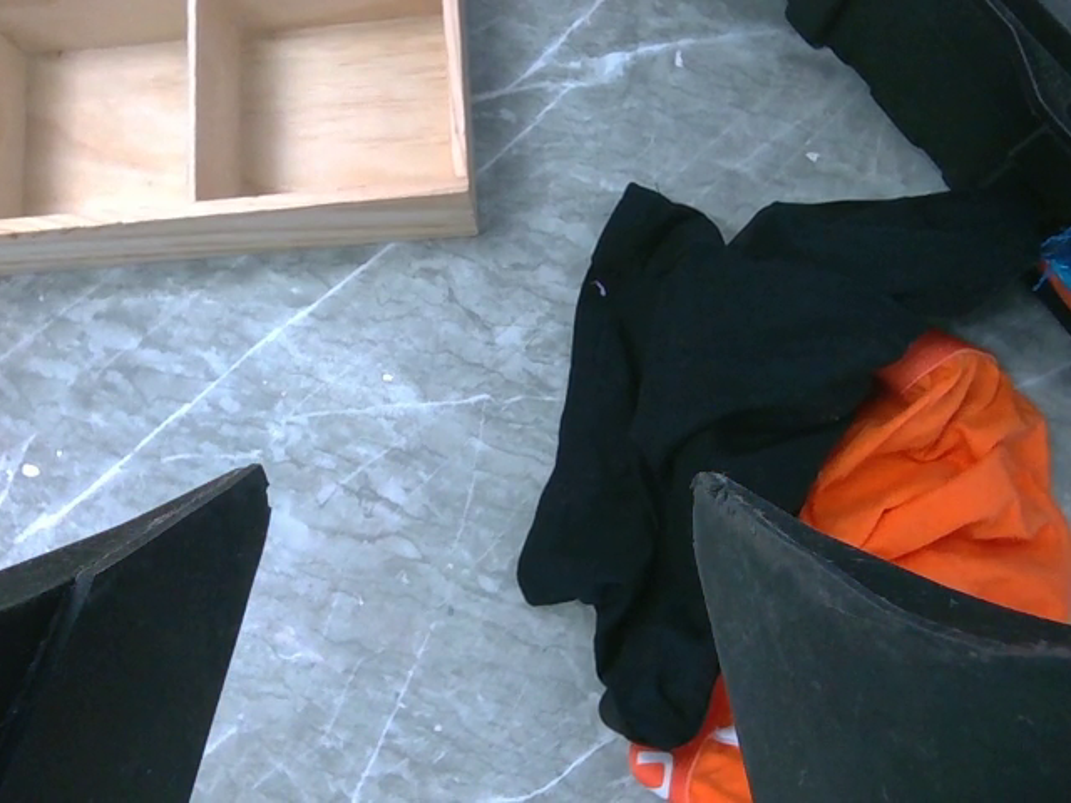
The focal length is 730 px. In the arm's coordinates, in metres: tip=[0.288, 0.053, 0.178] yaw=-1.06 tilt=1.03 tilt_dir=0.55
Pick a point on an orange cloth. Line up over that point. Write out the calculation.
Orange cloth: at (929, 494)
Where the gripper would land: (517, 503)
Error right in the picture ≈ 0.154 m
Error up in the picture ≈ 0.002 m
Picture right, in the arm's axes = (cos(yaw), sin(yaw)) = (cos(-1.06), sin(-1.06)) = (0.489, -0.872)
Picture up, in the arm's axes = (-sin(yaw), cos(yaw)) = (0.872, 0.489)
Move = error right * picture right + error up * picture up = 0.154 * (0.489, -0.872) + 0.002 * (0.872, 0.489) = (0.077, -0.133) m
Target = tip + move = (0.288, 0.053) + (0.077, -0.133) = (0.365, -0.080) m
Distance to move = sqrt(0.077^2 + (-0.133)^2) = 0.154 m
Lined up before moving (within 0.02 m)? 0.154 >= 0.02, so no
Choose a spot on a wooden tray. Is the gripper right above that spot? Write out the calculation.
Wooden tray: at (22, 134)
Where the gripper would land: (517, 503)
Error right in the picture ≈ -0.244 m
Error up in the picture ≈ 0.179 m
Picture right, in the arm's axes = (cos(yaw), sin(yaw)) = (cos(-1.06), sin(-1.06)) = (0.489, -0.872)
Picture up, in the arm's axes = (-sin(yaw), cos(yaw)) = (0.872, 0.489)
Move = error right * picture right + error up * picture up = -0.244 * (0.489, -0.872) + 0.179 * (0.872, 0.489) = (0.037, 0.300) m
Target = tip + move = (0.288, 0.053) + (0.037, 0.300) = (0.325, 0.353) m
Distance to move = sqrt(0.037^2 + 0.300^2) = 0.302 m
Lined up (within 0.02 m)? 0.302 >= 0.02, so no
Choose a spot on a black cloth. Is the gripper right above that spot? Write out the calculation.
Black cloth: at (737, 335)
Where the gripper would land: (517, 503)
Error right in the picture ≈ 0.080 m
Error up in the picture ≈ 0.056 m
Picture right, in the arm's axes = (cos(yaw), sin(yaw)) = (cos(-1.06), sin(-1.06)) = (0.489, -0.872)
Picture up, in the arm's axes = (-sin(yaw), cos(yaw)) = (0.872, 0.489)
Move = error right * picture right + error up * picture up = 0.080 * (0.489, -0.872) + 0.056 * (0.872, 0.489) = (0.088, -0.042) m
Target = tip + move = (0.288, 0.053) + (0.088, -0.042) = (0.376, 0.011) m
Distance to move = sqrt(0.088^2 + (-0.042)^2) = 0.098 m
Lined up (within 0.02 m)? 0.098 >= 0.02, so no
